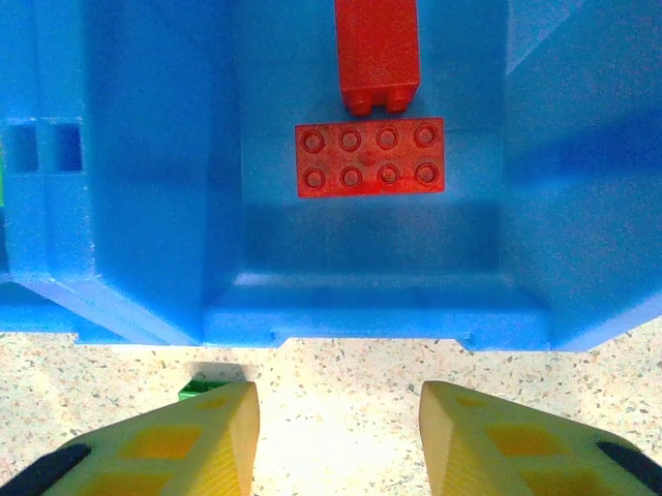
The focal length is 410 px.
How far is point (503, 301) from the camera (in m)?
0.15
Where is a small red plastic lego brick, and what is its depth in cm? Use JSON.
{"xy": [394, 155], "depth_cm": 17.3}
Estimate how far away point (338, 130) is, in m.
0.17
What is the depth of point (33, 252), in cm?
9.5
